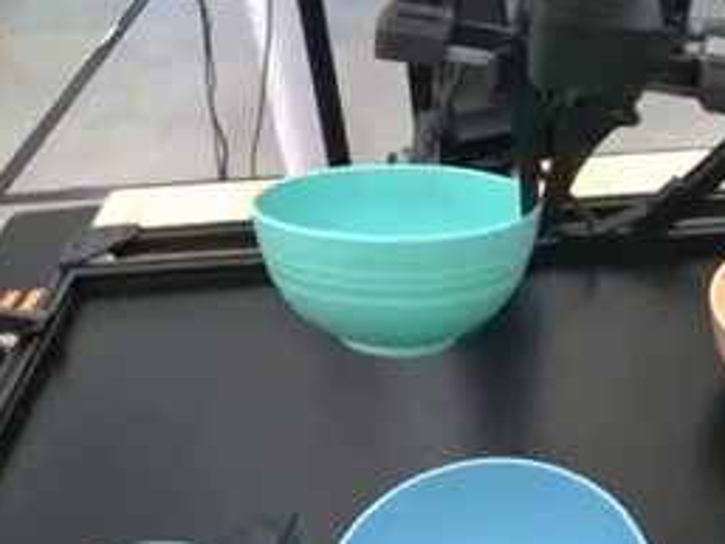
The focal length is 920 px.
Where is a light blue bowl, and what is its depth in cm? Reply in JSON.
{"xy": [390, 209], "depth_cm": 53.5}
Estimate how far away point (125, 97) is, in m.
3.24
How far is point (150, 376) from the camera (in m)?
0.71
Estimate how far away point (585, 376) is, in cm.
66.5
